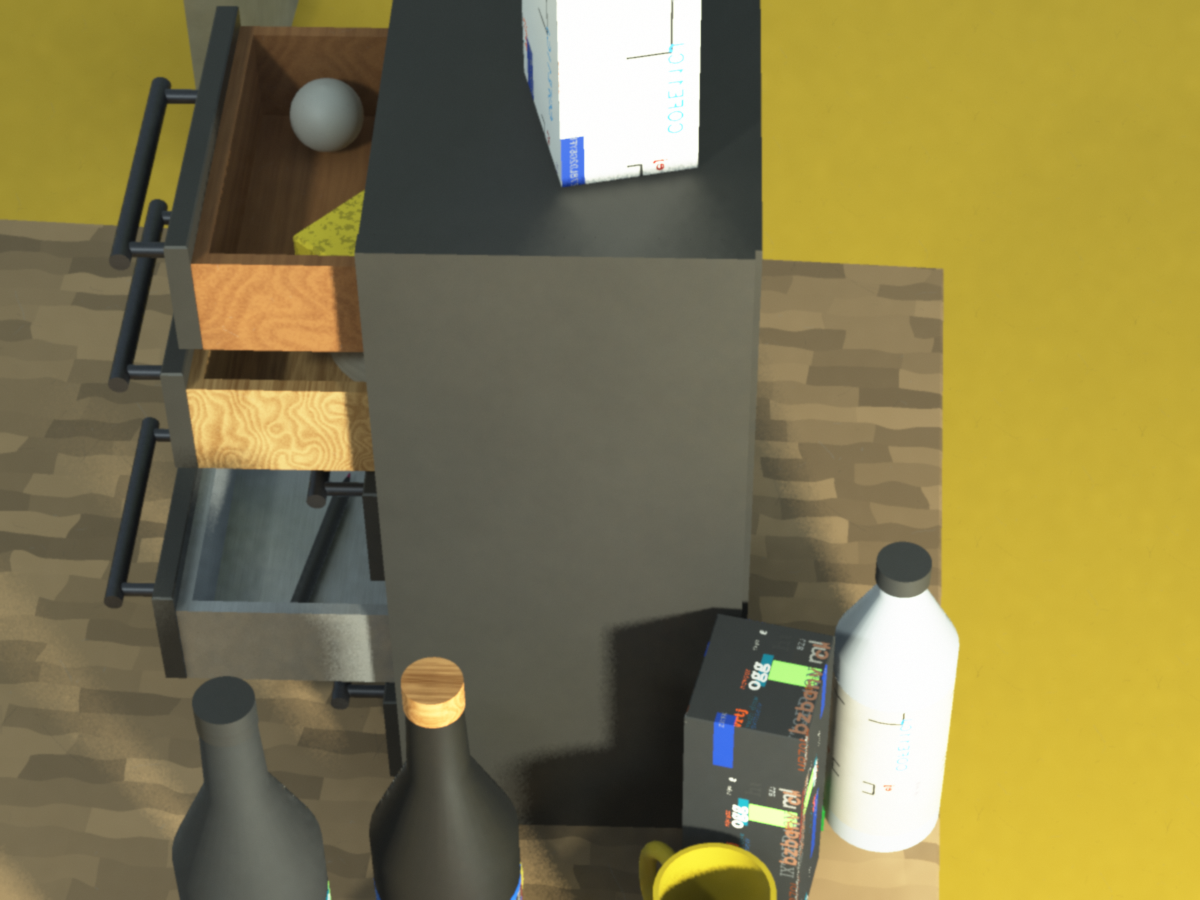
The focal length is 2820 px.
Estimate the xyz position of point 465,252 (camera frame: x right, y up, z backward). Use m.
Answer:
(-0.064, 0.095, -1.353)

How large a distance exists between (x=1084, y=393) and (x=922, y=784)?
4.726ft

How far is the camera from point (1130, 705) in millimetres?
2690

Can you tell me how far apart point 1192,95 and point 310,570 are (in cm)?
196.6

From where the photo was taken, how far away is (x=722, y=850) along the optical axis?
1516 mm

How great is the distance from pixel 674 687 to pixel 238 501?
312mm

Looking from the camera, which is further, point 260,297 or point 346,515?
point 346,515

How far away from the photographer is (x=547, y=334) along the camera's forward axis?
54.58 inches

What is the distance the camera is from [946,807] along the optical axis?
2606 mm

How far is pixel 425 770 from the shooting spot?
54.20 inches

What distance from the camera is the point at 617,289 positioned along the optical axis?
4.475ft

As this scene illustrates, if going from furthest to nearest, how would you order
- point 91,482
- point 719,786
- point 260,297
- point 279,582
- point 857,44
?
point 857,44, point 91,482, point 279,582, point 719,786, point 260,297

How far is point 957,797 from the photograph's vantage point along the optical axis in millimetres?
2614

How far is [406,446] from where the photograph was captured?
56.90 inches

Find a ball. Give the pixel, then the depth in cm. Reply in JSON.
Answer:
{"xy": [326, 115], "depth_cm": 151.1}

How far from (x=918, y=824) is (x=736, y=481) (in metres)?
0.296

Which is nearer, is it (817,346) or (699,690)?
(699,690)

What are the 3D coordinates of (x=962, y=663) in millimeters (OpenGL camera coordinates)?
(350, -206, -2729)
